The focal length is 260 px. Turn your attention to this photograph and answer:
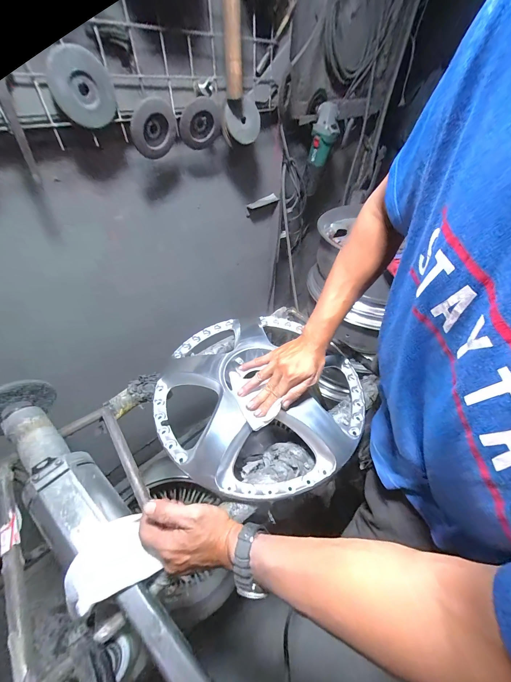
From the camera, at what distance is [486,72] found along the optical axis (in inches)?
7.10

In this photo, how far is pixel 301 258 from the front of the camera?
1228mm

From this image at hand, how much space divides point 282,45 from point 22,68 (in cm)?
53.0

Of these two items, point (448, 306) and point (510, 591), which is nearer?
point (510, 591)

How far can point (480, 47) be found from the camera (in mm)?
184

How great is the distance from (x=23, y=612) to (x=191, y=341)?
0.49 metres

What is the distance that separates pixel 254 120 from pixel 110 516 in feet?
2.69

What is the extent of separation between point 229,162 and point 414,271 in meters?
0.60

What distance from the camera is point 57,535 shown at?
346 mm

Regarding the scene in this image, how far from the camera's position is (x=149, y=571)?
338 mm

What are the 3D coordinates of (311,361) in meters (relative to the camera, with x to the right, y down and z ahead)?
(0.100, 0.037, 0.458)

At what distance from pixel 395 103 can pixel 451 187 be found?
3.569 ft

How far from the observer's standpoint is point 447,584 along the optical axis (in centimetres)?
19.6

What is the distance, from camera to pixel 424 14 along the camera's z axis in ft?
2.65

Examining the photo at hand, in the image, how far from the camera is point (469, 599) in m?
0.18

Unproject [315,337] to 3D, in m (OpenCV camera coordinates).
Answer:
(0.110, -0.007, 0.468)

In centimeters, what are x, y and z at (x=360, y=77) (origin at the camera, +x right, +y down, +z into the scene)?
(34.9, -87.4, 85.2)

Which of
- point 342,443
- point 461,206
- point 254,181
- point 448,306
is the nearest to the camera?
point 461,206

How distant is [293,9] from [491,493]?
0.92m

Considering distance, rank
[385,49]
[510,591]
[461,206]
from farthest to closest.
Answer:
[385,49]
[461,206]
[510,591]

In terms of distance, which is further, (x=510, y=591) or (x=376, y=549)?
(x=376, y=549)

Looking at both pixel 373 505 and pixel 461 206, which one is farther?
pixel 373 505

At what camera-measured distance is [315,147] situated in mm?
788
